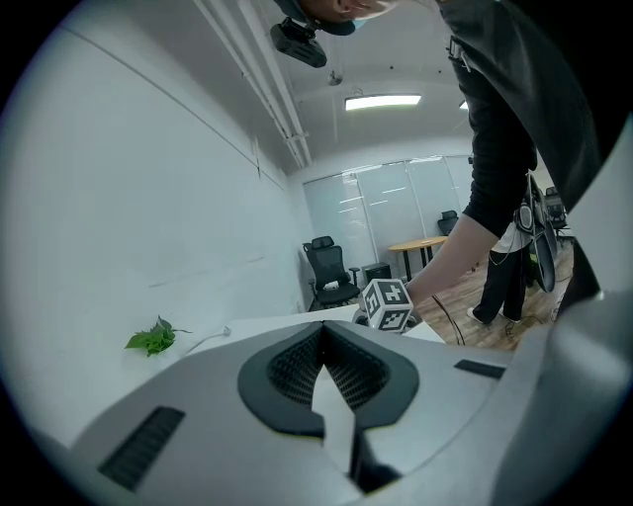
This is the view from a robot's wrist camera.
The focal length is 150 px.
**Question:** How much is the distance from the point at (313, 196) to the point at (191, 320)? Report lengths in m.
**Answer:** 2.861 metres.

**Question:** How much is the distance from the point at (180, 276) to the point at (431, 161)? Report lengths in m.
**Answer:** 4.275 metres.

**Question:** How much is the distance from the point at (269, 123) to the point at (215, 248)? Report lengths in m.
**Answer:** 2.586 metres.

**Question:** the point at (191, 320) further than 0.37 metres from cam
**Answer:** Yes.

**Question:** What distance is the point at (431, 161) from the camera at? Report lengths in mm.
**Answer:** 2546 millimetres.

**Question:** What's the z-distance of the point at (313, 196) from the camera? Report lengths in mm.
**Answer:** 2953 millimetres.

